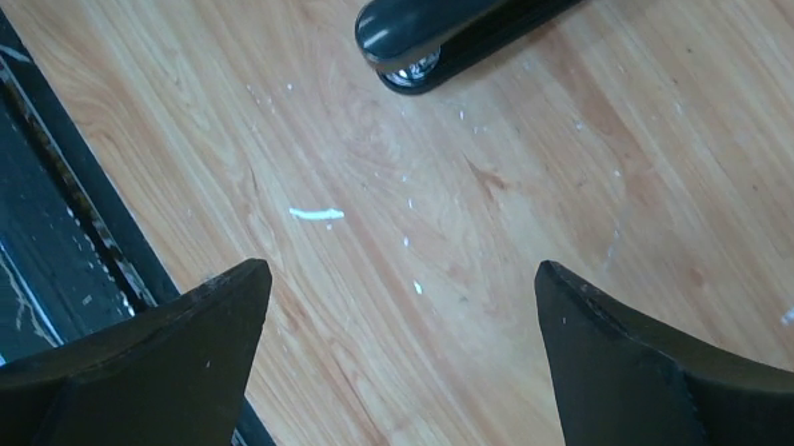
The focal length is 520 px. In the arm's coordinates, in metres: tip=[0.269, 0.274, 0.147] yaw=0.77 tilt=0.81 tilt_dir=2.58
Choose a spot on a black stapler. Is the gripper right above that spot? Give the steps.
Black stapler: at (429, 28)
Going straight down, the gripper lands at: (468, 221)
Gap right in the picture: about -0.008 m
Gap up in the picture: about 0.085 m
Picture right, in the arm's axes = (cos(yaw), sin(yaw)) = (cos(0.77), sin(0.77)) = (0.718, 0.696)
Picture up, in the arm's axes = (-sin(yaw), cos(yaw)) = (-0.696, 0.718)
Move = gap right * picture right + gap up * picture up = -0.008 * (0.718, 0.696) + 0.085 * (-0.696, 0.718) = (-0.065, 0.055) m
Target = tip + move = (0.269, 0.274) + (-0.065, 0.055) = (0.204, 0.329) m
Distance to move = sqrt((-0.065)^2 + 0.055^2) = 0.085 m
Lined up (within 0.02 m)? 0.085 >= 0.02, so no
